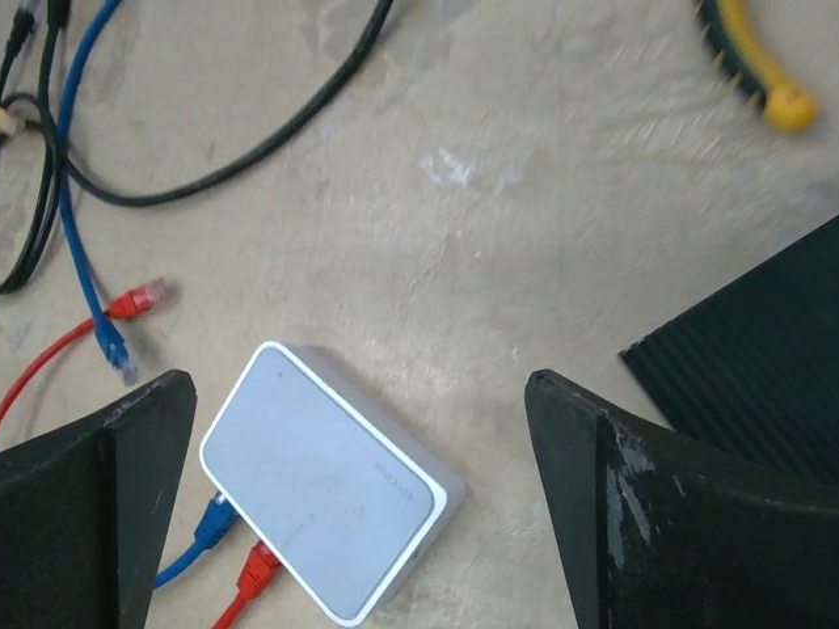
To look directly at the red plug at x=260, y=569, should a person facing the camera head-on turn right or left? right
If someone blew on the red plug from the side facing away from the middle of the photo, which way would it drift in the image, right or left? right
